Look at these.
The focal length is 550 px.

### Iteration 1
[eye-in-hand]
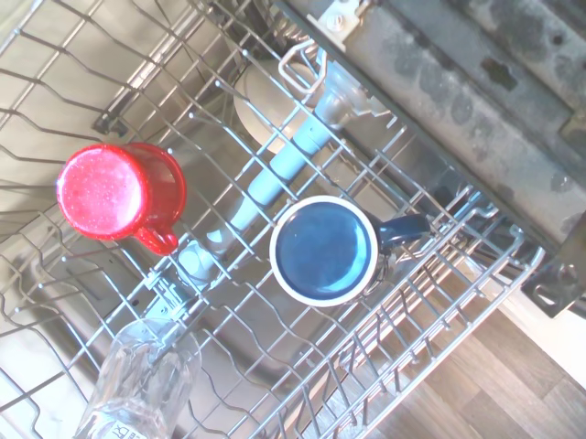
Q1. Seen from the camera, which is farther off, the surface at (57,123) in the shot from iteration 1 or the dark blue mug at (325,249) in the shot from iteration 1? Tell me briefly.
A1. It's the surface at (57,123) in the shot from iteration 1.

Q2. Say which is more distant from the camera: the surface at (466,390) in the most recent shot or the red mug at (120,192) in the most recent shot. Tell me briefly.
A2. The surface at (466,390) in the most recent shot is further away.


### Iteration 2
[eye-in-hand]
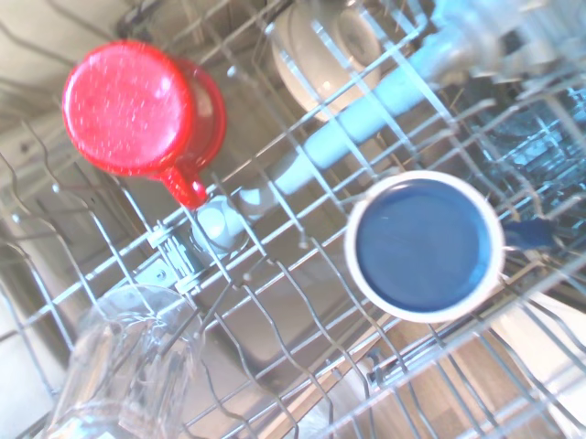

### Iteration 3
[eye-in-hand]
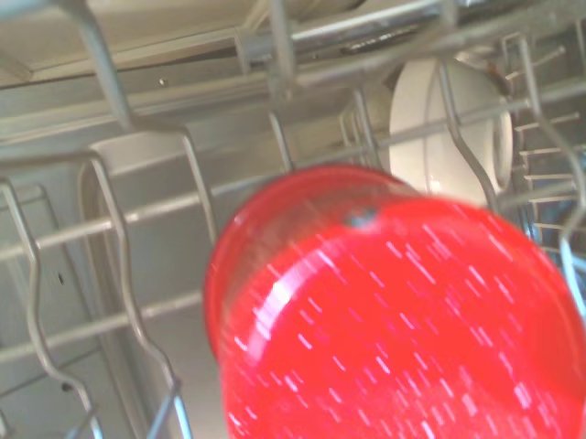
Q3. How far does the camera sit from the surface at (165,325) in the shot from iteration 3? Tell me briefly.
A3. The camera is 37.4 centimetres from the surface at (165,325) in the shot from iteration 3.


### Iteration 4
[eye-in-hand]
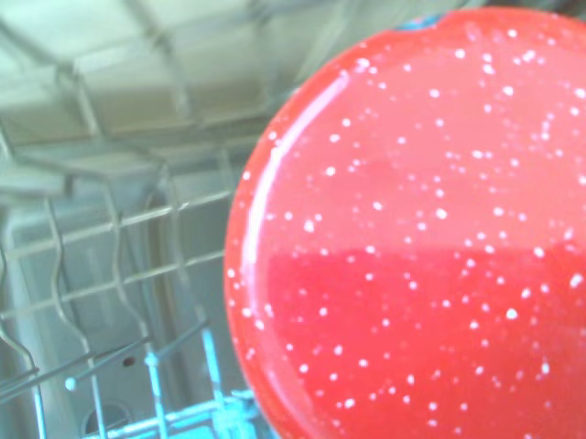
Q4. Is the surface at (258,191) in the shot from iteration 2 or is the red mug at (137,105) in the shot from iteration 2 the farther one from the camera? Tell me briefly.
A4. The surface at (258,191) in the shot from iteration 2, by depth.

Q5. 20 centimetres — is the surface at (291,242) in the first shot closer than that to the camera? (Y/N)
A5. N

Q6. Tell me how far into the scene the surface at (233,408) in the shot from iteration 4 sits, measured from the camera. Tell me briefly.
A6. About 29.1 centimetres.

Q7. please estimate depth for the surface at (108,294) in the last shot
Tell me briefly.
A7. About 41.8 centimetres from the camera.

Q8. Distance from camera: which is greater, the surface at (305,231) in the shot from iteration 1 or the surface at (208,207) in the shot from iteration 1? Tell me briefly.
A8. It would be the surface at (208,207) in the shot from iteration 1.

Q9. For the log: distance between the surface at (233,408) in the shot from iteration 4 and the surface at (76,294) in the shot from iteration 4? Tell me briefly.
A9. Estimated: 18.0 centimetres.

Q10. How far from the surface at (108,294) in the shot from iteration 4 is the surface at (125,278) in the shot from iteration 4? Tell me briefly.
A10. Straight line: 1.7 centimetres.

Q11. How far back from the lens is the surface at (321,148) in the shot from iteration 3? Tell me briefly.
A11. Looks like 47.8 centimetres.

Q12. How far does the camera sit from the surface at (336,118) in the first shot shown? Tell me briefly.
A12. Maybe 47.6 centimetres.

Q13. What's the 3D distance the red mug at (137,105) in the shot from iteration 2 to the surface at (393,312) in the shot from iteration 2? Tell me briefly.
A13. About 19.0 centimetres.

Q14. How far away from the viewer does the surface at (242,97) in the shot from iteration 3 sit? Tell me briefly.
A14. It's about 43.3 centimetres away.

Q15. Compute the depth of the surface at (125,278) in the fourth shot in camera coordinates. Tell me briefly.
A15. Somewhere near 42.7 centimetres.

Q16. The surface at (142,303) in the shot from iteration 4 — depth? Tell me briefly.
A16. Somewhere near 42.9 centimetres.

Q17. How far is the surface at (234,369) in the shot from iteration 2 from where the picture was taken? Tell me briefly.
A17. Around 43.3 centimetres.

